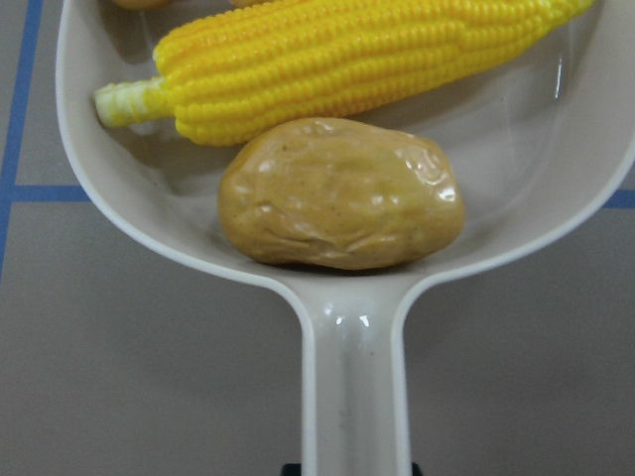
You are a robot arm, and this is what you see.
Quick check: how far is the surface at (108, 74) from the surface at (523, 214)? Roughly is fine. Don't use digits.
Eighteen centimetres

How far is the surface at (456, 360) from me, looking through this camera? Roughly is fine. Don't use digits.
Twenty-three centimetres

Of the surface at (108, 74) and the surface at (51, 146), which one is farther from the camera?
The surface at (51, 146)

